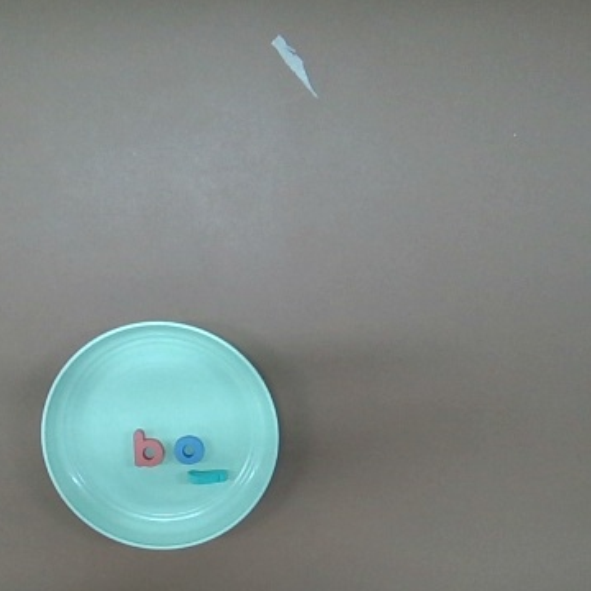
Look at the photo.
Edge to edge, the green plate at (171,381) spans 198 mm.
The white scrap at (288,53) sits 493 mm from the camera.
